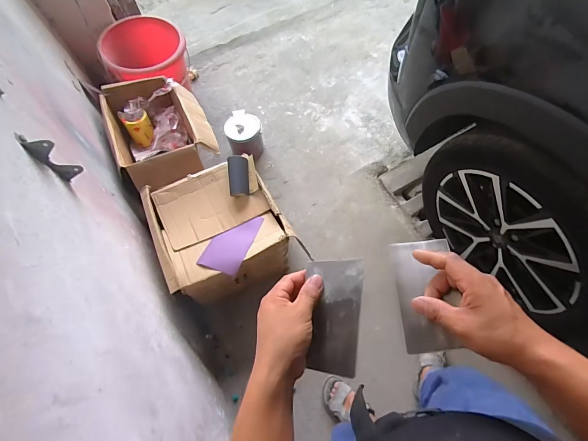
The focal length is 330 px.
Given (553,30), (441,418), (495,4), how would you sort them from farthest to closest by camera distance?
1. (495,4)
2. (553,30)
3. (441,418)

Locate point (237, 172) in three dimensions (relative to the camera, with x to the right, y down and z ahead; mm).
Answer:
(-201, -174, 1203)

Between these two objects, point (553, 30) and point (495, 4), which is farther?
point (495, 4)

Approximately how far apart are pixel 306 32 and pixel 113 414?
2134 mm

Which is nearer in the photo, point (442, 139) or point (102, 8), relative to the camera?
point (442, 139)

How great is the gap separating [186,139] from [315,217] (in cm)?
65.4

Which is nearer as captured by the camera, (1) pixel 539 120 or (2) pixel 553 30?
(1) pixel 539 120

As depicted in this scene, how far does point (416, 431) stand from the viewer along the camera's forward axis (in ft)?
1.088

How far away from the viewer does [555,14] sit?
2.492 ft

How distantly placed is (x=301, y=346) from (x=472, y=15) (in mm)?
1185

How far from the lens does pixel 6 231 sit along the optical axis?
54.5 cm

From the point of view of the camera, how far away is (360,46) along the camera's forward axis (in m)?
1.957

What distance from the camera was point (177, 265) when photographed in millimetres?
1068

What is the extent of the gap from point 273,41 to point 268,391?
2118 millimetres

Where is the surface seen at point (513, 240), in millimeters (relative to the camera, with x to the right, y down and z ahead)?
(690, 62, 1010)

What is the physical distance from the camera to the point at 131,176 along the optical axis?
1.199m

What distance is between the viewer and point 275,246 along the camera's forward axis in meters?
1.097

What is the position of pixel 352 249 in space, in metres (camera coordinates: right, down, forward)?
(0.263, 0.125, 1.459)

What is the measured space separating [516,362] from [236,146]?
1.446 metres

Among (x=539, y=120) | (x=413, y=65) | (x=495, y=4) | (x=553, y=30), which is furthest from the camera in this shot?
(x=413, y=65)

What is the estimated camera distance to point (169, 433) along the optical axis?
0.718 m

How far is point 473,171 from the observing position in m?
0.999

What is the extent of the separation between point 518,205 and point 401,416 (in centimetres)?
87.4
